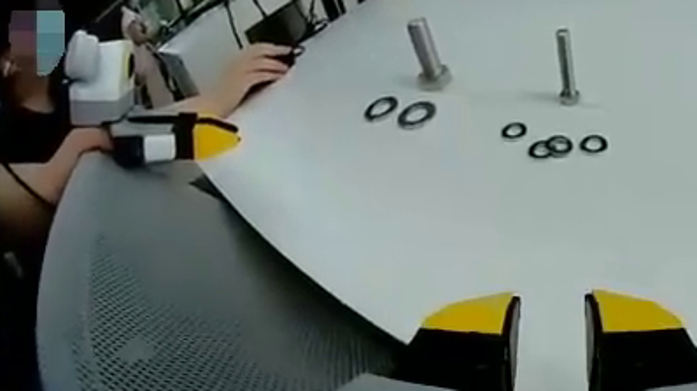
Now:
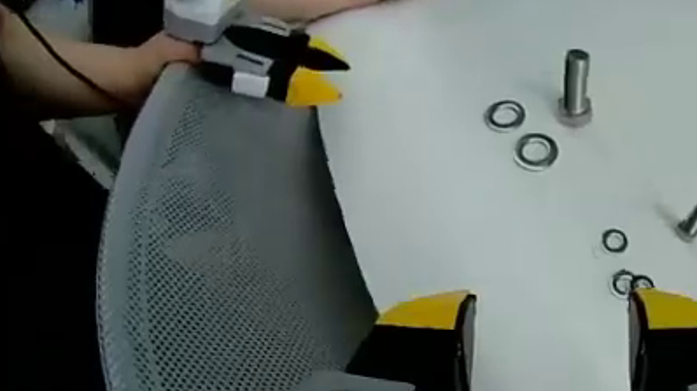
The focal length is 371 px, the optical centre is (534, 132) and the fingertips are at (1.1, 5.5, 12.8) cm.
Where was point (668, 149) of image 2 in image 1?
[524, 64]
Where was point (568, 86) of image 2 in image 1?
[421, 54]
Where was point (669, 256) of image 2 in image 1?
[565, 118]
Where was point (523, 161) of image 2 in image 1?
[408, 125]
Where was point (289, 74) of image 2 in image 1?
[191, 130]
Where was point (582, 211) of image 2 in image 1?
[475, 129]
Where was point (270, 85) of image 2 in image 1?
[176, 144]
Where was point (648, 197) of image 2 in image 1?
[525, 94]
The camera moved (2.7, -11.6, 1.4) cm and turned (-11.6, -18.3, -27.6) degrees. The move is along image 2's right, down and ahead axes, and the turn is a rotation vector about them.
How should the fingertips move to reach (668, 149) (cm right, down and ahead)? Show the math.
In image 1: (524, 64)
Lens distortion: small
With the camera's turn undone = (524, 64) rotated by (11.6, 18.3, 27.6) degrees = (702, 12)
Parallax in y = 12 - 149 = -137 px
Pixels from centre = 12 - 132 = -120 px
Depth = (focal length * move down - pixels from centre * move ahead) / parallax = (371 * (-11.6) - (-120) * 1.4) / (-137) = (-4303.6 - (-168)) / (-137) = -4135.6 / (-137) = 30.2 cm
Right of the camera: about 11.4 cm
Down from the camera: about 1.5 cm
From the fingertips = (right, down, depth) - fingertips = (11.4, 1.5, 30.2) - (1.1, 5.5, 12.8) = (10.3, -4.0, 17.4) cm
Between the fingers? no
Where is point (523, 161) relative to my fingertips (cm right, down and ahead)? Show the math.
In image 1: (408, 125)
Lens distortion: small
With the camera's turn undone = (408, 125) rotated by (11.6, 18.3, 27.6) degrees = (560, 23)
Parallax in y = 23 - 161 = -138 px
Pixels from centre = 23 - 132 = -109 px
Depth = (focal length * move down - pixels from centre * move ahead) / parallax = (371 * (-11.6) - (-109) * 1.4) / (-138) = (-4303.6 - (-152.6)) / (-138) = -4151 / (-138) = 30.1 cm
Right of the camera = (x - centre x) * depth / focal length = (523 - 534) * 30.1 / 371 = -0.9 cm
Down from the camera = (y - centre y) * depth / focal length = (161 - 132) * 30.1 / 371 = 2.4 cm
From the fingertips = (right, down, depth) - fingertips = (-0.9, 2.4, 30.1) - (1.1, 5.5, 12.8) = (-2.0, -3.1, 17.3) cm
Between the fingers? no
